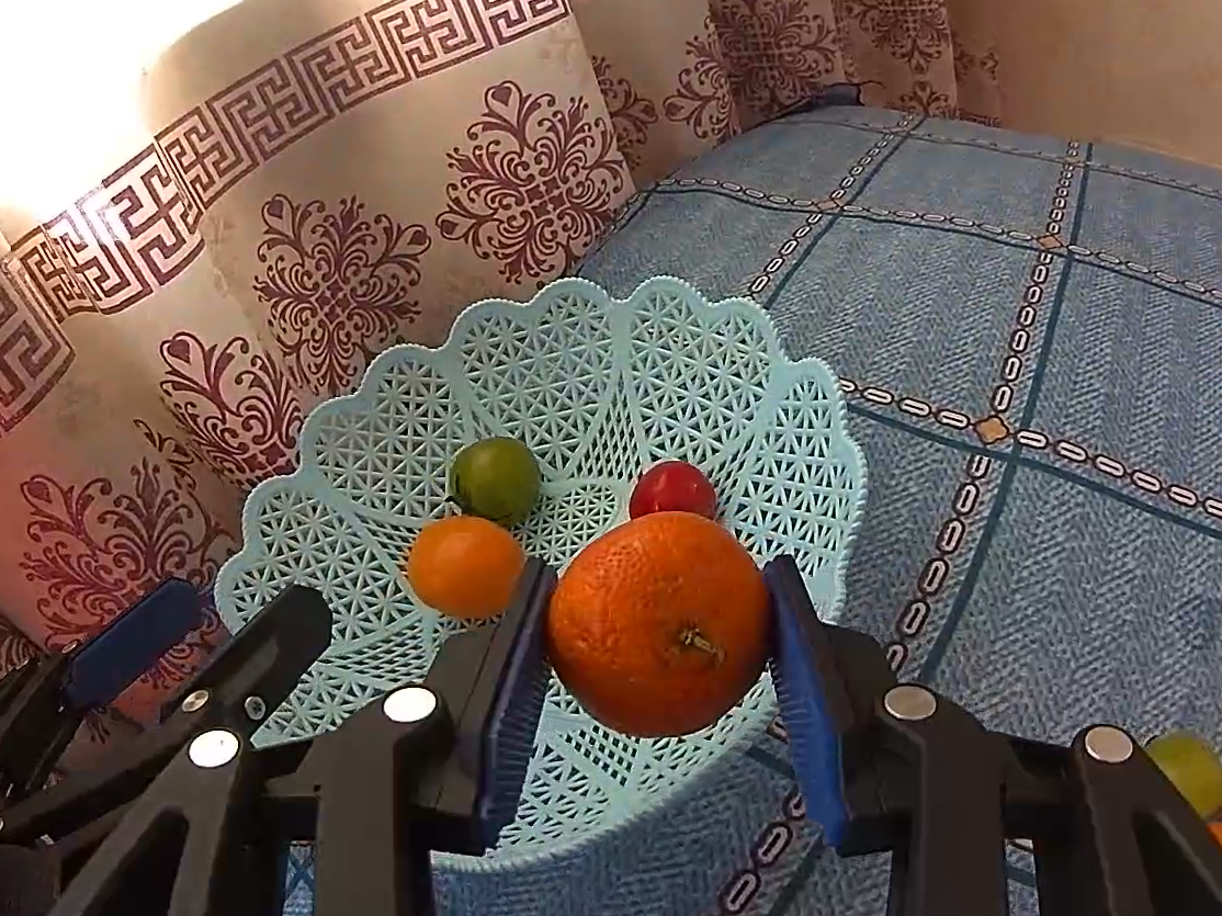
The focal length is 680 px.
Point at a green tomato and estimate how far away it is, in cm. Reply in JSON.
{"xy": [497, 478], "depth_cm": 24.1}
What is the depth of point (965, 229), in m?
0.314
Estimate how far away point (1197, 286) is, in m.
0.247
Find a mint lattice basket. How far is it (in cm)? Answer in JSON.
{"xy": [607, 385], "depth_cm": 27.1}
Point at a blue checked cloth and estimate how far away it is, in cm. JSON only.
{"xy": [1203, 449], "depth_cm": 19.4}
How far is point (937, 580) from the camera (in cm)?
19.9
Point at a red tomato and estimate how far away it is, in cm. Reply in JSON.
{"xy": [674, 484], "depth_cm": 22.1}
